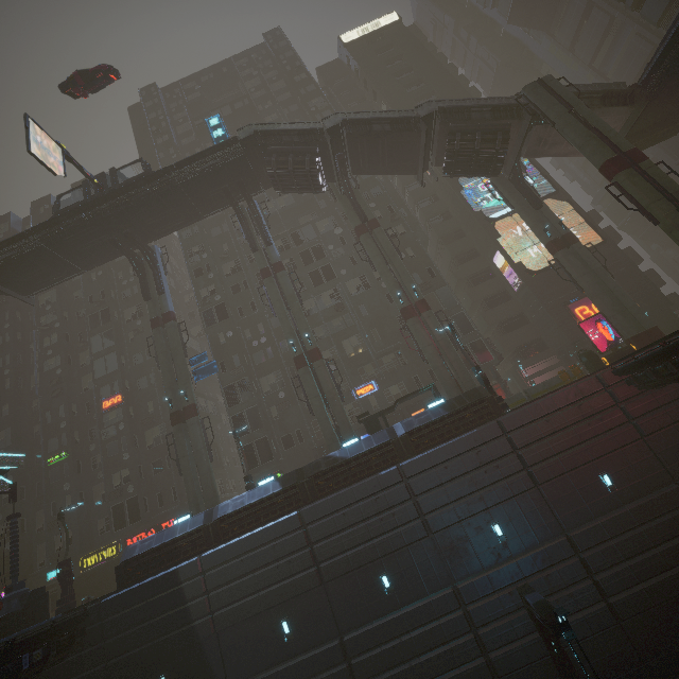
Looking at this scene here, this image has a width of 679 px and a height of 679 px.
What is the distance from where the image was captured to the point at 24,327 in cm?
4106

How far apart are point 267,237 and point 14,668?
97.0 feet

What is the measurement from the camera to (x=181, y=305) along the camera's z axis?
163 ft

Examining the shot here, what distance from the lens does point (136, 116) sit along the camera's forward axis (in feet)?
172

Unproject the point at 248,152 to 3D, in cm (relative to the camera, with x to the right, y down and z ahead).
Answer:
(-769, -1588, 2880)

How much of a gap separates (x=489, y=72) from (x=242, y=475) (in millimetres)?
81939

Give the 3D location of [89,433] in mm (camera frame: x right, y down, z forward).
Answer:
(-25712, 9662, 34938)

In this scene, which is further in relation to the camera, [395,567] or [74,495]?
[74,495]

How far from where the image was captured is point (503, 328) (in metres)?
34.3

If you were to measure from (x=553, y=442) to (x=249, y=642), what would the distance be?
18.5 metres

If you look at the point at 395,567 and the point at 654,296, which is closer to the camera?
the point at 395,567

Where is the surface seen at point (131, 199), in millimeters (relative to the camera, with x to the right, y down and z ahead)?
(-16906, -11314, 27531)

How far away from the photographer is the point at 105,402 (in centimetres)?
3394

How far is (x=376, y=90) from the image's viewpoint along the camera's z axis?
45.3 metres

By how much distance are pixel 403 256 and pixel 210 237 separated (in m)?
23.6

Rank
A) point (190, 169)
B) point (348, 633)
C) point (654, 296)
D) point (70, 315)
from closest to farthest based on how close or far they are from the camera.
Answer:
point (348, 633) → point (190, 169) → point (654, 296) → point (70, 315)

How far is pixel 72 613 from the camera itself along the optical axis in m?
18.6

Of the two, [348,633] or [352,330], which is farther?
[352,330]

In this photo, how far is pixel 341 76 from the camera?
51.9m

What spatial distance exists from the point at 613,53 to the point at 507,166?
3839 cm

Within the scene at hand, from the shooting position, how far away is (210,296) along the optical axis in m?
36.5

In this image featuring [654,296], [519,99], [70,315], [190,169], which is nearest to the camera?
[519,99]

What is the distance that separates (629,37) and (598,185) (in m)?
18.9
